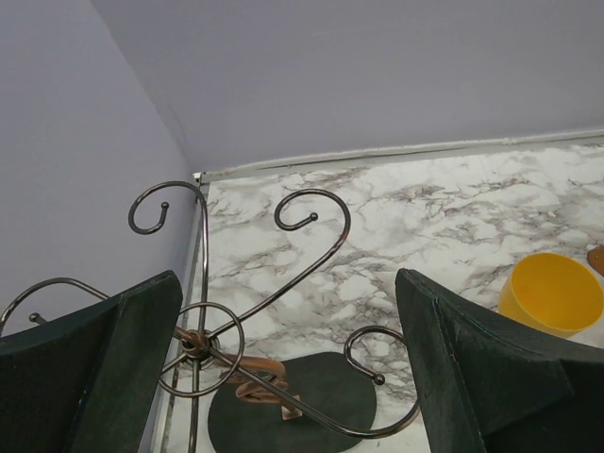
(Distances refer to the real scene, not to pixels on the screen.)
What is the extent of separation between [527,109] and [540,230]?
0.229 m

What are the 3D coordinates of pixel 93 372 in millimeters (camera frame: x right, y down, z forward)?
(-50, 34, 87)

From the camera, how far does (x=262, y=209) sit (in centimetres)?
67.8

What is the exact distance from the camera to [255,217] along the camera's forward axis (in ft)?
2.199

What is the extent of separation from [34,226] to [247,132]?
409 millimetres

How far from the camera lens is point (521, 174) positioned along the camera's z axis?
0.643 metres

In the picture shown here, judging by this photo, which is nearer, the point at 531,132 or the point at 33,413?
the point at 33,413

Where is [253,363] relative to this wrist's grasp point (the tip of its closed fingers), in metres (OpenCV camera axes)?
(-0.029, 0.074, 0.110)

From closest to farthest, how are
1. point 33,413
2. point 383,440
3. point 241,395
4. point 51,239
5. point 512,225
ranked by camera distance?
point 33,413, point 241,395, point 51,239, point 383,440, point 512,225

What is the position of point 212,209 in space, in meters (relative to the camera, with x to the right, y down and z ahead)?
(-0.174, -0.042, 0.696)

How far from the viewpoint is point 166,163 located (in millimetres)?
657

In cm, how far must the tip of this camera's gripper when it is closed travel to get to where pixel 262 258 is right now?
47.6

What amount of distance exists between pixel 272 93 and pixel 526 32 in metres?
0.396

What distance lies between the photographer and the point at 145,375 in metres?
0.115

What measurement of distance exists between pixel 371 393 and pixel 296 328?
0.455 ft

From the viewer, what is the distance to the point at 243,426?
0.470 m

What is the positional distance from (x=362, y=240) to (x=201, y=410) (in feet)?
1.143

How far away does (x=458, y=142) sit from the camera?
0.702 meters

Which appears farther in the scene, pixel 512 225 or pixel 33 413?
pixel 512 225

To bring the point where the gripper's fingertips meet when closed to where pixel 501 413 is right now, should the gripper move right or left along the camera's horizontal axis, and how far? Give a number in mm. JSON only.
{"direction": "right", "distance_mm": 46}

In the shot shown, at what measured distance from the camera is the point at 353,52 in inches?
22.24

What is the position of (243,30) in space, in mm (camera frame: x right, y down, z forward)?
(-91, -293, 535)

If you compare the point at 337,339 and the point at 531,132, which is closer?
the point at 337,339

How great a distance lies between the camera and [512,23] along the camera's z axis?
52.8 centimetres

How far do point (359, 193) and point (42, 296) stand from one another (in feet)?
1.599

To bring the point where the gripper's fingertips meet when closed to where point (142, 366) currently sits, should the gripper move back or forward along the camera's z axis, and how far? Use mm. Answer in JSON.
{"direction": "back", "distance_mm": 36}

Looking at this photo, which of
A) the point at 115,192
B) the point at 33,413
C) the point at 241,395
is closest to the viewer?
the point at 33,413
